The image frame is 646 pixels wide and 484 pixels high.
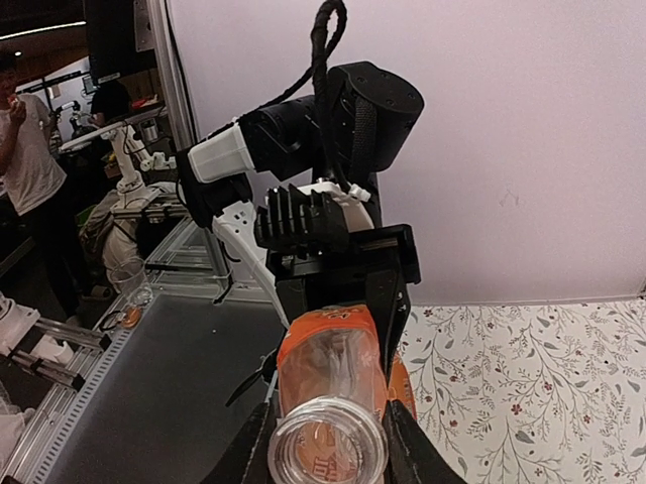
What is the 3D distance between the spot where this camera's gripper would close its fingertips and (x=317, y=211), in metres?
0.084

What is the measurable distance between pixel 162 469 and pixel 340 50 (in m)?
0.695

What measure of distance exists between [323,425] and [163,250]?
3.094 feet

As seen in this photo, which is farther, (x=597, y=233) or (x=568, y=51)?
(x=597, y=233)

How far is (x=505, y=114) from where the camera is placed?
18.83 inches

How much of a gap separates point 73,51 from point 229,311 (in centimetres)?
390.9

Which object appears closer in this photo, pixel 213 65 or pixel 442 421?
pixel 442 421

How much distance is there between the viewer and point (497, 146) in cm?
51.1

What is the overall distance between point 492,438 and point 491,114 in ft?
1.622

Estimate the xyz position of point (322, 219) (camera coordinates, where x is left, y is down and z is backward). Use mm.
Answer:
(1, -9, -146)

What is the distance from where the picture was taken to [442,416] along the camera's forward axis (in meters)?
0.440

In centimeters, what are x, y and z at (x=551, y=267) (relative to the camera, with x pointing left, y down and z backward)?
(-46.7, 5.6, -60.1)

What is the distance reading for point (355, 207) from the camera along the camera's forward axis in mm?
198

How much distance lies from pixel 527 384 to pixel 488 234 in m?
0.281

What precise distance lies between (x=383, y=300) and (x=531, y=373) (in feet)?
1.492

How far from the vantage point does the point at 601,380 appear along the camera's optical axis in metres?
0.419

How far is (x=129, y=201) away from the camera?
1.090m

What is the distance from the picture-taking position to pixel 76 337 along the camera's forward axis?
2.001 ft

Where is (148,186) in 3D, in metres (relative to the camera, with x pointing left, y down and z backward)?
(0.637, -0.197, -1.126)

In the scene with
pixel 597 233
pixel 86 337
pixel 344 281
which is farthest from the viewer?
pixel 86 337

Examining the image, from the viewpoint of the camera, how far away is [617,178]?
0.479 metres

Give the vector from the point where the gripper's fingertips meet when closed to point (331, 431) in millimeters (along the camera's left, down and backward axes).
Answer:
(0, -3, 14)

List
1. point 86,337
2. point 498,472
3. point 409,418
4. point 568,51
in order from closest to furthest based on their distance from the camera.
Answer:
point 409,418, point 498,472, point 568,51, point 86,337

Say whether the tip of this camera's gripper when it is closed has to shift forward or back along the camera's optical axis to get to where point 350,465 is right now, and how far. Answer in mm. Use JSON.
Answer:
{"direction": "back", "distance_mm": 18}

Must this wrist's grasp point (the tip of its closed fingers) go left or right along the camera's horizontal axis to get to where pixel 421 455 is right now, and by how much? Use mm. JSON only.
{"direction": "right", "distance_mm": 20}

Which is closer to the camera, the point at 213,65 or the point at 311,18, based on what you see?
the point at 311,18

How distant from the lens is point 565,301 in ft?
1.922
